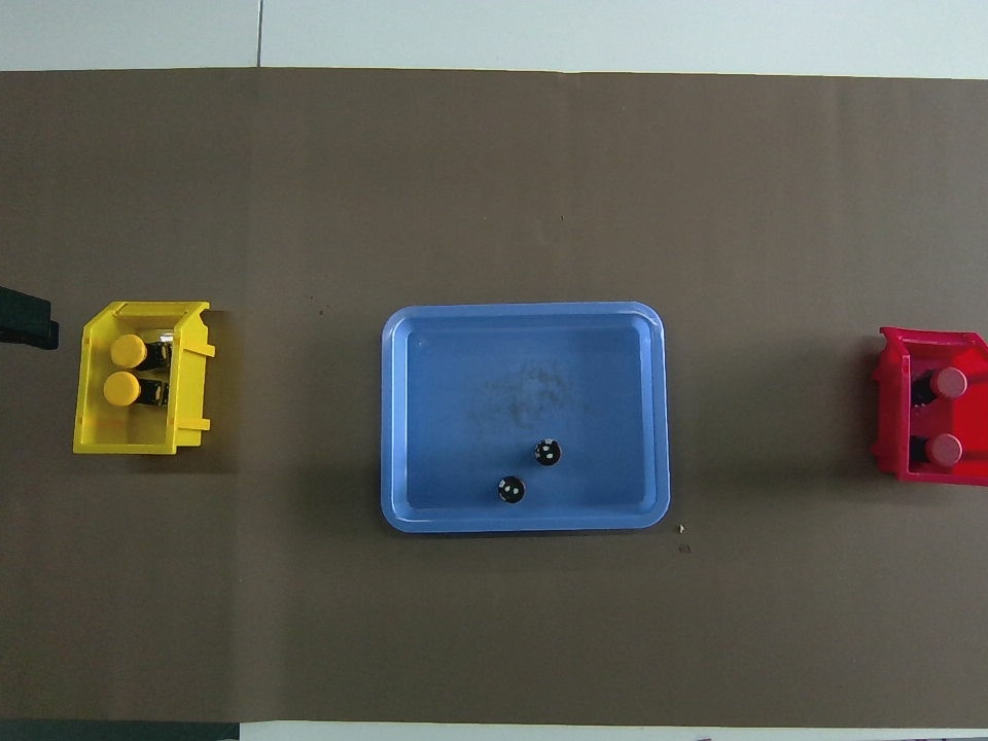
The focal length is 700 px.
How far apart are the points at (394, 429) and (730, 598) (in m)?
0.440
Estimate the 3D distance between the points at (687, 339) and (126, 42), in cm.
81.6
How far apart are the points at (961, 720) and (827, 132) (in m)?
0.719
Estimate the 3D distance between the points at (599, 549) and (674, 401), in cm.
19.7
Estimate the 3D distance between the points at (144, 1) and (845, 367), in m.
1.006
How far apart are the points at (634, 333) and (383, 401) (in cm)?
31.0
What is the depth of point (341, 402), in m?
0.851
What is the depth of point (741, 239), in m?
0.876
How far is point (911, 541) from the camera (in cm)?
83.7
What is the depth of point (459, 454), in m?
0.844
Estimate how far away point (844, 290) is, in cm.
87.3
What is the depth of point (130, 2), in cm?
91.9
